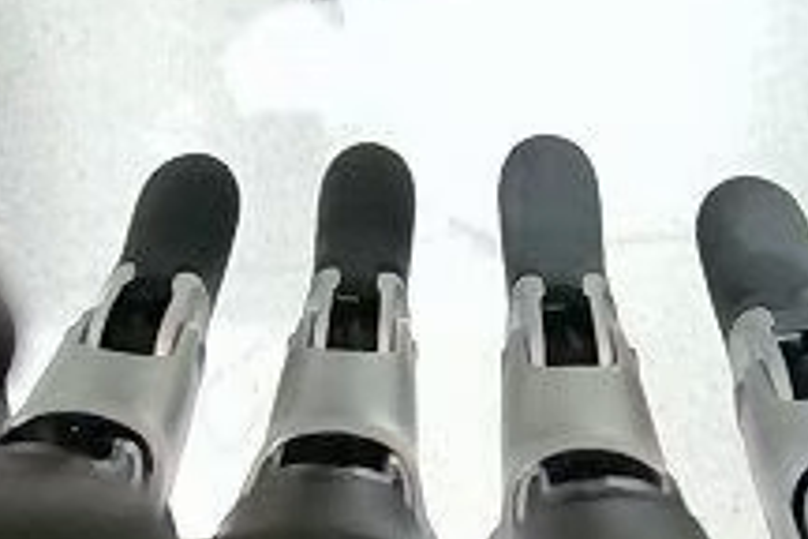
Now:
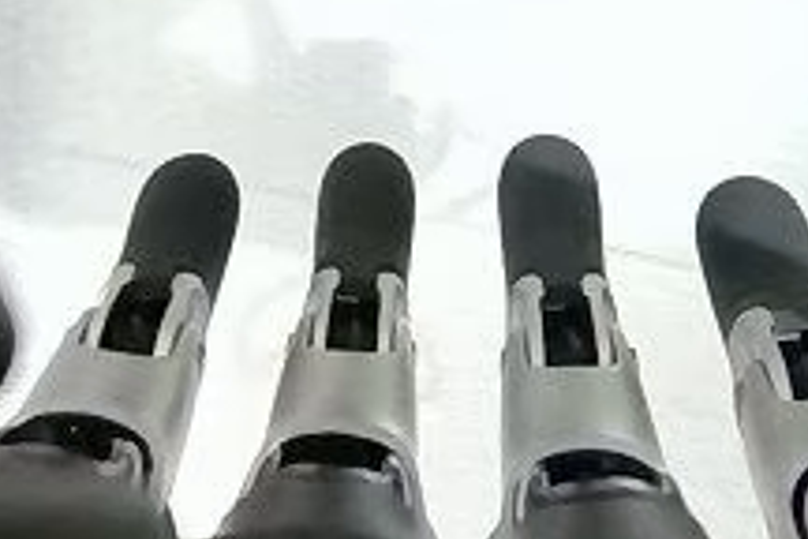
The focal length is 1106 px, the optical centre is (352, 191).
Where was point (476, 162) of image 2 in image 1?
[482, 185]
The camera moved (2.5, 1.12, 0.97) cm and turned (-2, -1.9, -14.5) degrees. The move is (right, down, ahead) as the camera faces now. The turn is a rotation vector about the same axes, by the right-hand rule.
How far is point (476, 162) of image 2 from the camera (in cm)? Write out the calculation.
Match in image 1: (482, 185)
Lens distortion: small
With the camera's turn undone = (482, 185) rotated by (2, 1.9, 14.5) degrees = (521, 184)
Shift in x = 521 - 476 = 45 px
Pixels from centre = 521 - 352 = 169 px
Depth = (focal length * move right - pixels from centre * move ahead) / shift = (1106 * 2.5 - 169 * 0.97) / 45 = (2765 - 163.93) / 45 = 2601.07 / 45 = 57.8 cm
